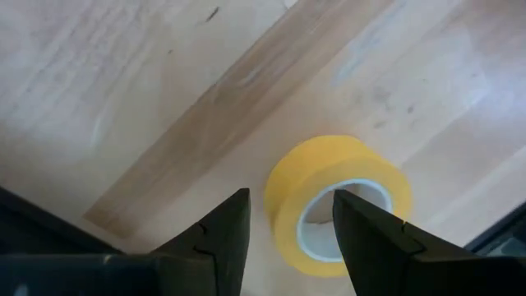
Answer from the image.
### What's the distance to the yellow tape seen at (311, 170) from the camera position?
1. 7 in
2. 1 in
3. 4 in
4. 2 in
3

